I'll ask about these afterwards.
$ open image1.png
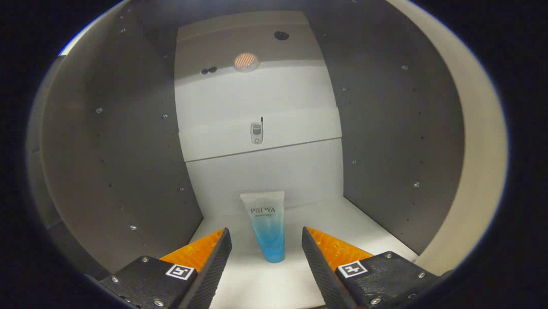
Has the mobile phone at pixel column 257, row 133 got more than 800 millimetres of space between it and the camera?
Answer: no
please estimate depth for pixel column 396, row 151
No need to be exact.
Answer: 185 millimetres from the camera.
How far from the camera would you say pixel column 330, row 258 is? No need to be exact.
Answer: About 84 millimetres from the camera.
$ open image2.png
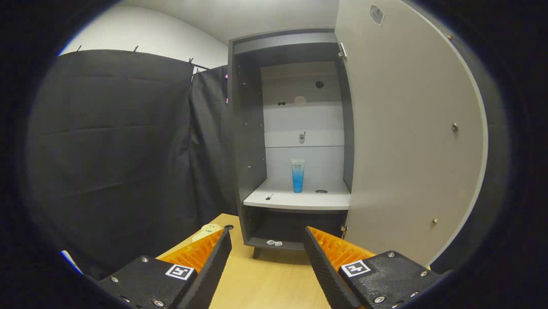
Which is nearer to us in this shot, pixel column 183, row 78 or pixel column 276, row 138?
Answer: Pixel column 276, row 138 is the nearer one.
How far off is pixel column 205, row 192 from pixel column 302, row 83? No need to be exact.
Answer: About 1002 millimetres, straight-line.
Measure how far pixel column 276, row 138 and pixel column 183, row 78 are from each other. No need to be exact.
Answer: Best guess: 1056 millimetres.
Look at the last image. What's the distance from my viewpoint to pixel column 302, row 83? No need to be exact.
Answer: Somewhere near 675 millimetres.
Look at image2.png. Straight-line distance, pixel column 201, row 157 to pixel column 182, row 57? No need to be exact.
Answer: I get 1098 millimetres.
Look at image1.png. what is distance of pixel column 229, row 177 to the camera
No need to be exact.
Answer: Its depth is about 334 millimetres.
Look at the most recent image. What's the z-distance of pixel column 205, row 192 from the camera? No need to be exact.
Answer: About 1082 millimetres from the camera.
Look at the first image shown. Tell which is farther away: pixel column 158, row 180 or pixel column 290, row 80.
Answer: That's pixel column 290, row 80.
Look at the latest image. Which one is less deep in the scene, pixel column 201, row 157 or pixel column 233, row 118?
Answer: It looks like pixel column 233, row 118 is nearer.
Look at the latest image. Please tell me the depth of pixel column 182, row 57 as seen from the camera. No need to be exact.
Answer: Estimated at 1091 millimetres.
